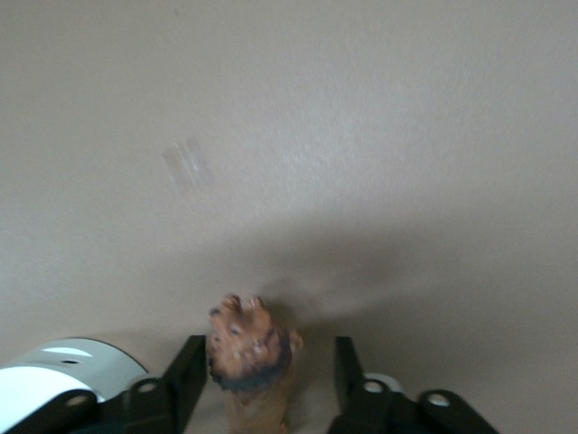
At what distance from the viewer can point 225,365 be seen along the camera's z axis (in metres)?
0.134

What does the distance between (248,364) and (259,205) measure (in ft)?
0.299

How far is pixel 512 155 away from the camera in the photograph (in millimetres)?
186

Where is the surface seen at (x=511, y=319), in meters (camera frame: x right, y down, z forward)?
(0.122, 0.055, 0.192)

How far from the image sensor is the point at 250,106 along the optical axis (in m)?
0.195

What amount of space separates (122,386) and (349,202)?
0.161 metres

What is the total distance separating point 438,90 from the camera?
187 millimetres

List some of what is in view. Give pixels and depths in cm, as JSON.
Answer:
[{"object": "lion statue", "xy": [248, 357], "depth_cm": 13.4}]

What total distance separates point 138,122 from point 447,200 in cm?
18.0

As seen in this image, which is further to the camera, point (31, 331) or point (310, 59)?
point (31, 331)

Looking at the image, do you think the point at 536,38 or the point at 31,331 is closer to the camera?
the point at 536,38

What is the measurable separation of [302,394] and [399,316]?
0.240 ft

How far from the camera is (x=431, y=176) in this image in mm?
190

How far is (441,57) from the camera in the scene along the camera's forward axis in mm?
186

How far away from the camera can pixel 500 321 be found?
0.193m

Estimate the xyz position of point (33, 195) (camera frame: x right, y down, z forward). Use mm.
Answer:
(-156, -15, 209)

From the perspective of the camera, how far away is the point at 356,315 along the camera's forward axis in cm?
19.9
